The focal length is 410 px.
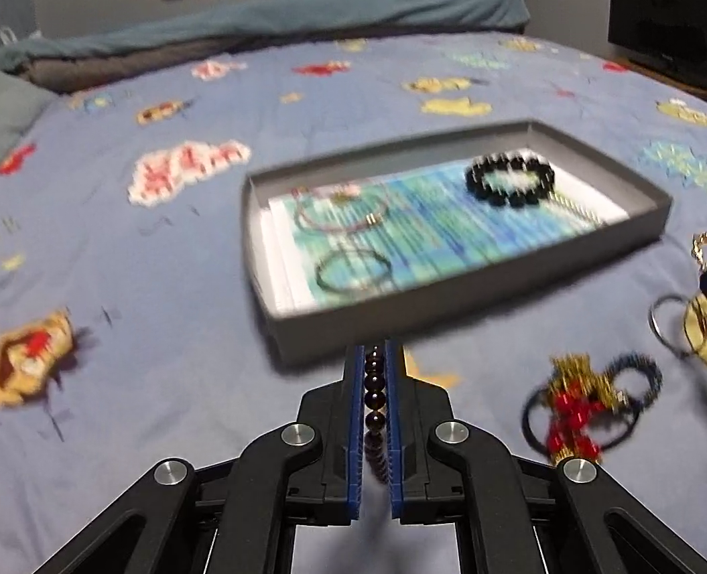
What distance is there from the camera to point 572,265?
0.229 meters

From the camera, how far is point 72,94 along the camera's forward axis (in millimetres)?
886

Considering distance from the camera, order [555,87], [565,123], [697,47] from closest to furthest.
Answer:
[565,123]
[555,87]
[697,47]

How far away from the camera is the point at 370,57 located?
826 mm

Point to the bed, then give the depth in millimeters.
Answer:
(107, 412), 188 millimeters

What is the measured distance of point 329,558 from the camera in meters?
0.144

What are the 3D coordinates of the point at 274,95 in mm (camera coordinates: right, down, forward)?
(-139, -324, 643)

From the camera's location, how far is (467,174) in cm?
34.2

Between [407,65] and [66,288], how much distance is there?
73.4cm

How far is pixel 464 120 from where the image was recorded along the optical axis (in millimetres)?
474

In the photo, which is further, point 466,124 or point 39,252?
point 466,124

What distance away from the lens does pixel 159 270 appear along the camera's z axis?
28.9cm

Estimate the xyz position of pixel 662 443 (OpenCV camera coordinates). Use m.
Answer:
(0.157, 0.086, 0.158)

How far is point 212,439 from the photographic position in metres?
0.180

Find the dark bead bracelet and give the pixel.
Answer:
(374, 400)

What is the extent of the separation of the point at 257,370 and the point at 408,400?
13.9 centimetres

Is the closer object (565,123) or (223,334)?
(223,334)

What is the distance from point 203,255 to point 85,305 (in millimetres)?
102

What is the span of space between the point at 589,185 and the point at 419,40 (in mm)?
906
